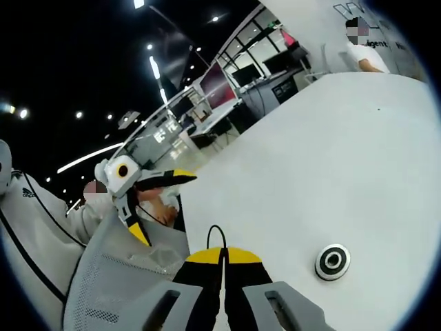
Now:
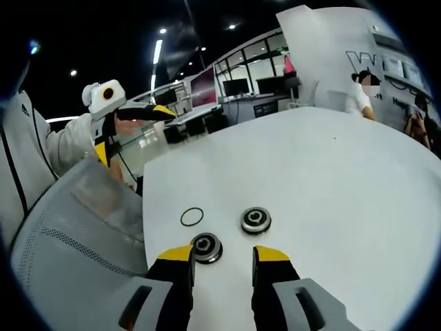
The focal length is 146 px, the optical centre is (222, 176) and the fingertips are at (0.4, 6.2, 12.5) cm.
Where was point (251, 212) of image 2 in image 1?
[328, 254]
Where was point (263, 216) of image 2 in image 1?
[343, 259]
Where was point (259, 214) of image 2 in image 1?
[338, 256]
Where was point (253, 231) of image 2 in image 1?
[330, 279]
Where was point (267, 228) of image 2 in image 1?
[345, 271]
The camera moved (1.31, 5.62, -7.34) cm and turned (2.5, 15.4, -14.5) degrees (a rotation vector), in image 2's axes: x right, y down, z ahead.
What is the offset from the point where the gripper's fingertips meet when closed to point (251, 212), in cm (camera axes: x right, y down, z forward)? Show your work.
Same point in image 1: (328, 254)
Lens distortion: too large to triangulate
Estimated depth ≈ 19.5 cm
Right of the camera ≈ 4.1 cm
Down from the camera ≈ 5.1 cm
From the fingertips = (right, down, depth) − fingertips = (4.1, 5.1, 19.5) − (0.4, 6.2, 12.5) = (3.7, -1.1, 7.0) cm
Between the fingers? no
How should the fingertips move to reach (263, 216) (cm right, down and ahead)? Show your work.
Same point in image 1: (343, 259)
Lens distortion: too large to triangulate
Estimated depth ≈ 18.5 cm
Right of the camera ≈ 5.5 cm
Down from the camera ≈ 5.5 cm
From the fingertips = (right, down, depth) − fingertips = (5.5, 5.5, 18.5) − (0.4, 6.2, 12.5) = (5.1, -0.7, 6.0) cm
Between the fingers? no
